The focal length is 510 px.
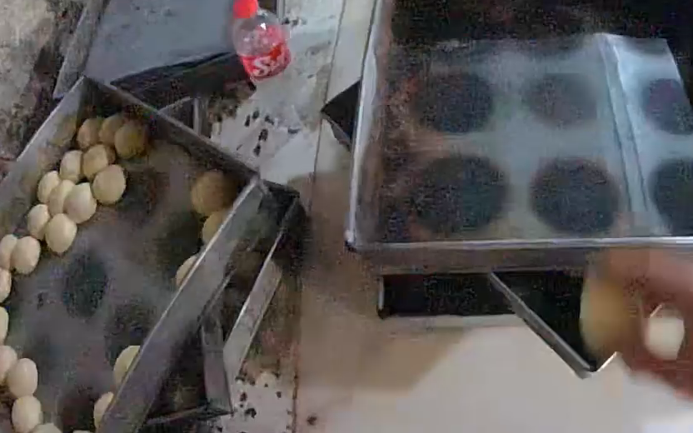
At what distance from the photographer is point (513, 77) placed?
53.9cm

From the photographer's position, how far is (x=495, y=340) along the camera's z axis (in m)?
0.519

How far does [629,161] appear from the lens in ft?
1.472

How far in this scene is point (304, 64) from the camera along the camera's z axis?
0.814 meters

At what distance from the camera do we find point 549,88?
51.9 cm

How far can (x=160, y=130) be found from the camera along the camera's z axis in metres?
0.616

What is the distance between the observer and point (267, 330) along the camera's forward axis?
2.025 feet

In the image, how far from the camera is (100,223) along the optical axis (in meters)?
0.603
